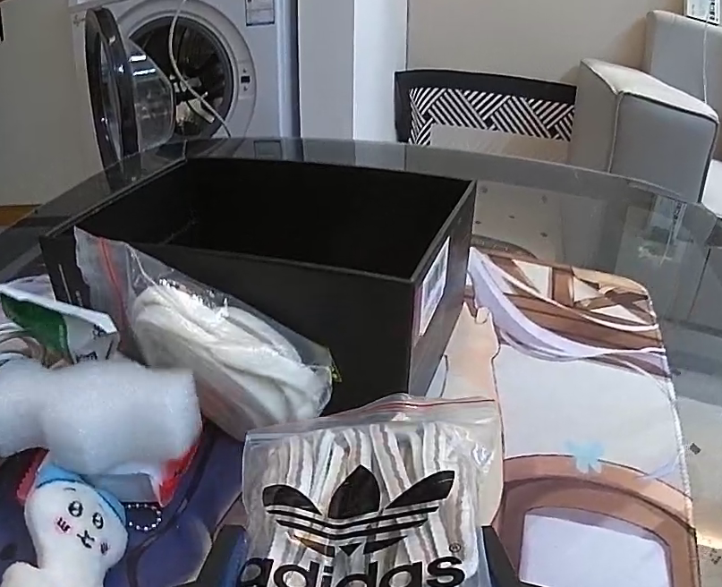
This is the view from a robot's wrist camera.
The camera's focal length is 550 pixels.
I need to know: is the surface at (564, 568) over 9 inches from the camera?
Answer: no
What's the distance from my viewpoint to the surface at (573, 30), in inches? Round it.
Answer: 55 inches
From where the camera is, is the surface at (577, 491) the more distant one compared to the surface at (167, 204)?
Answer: no
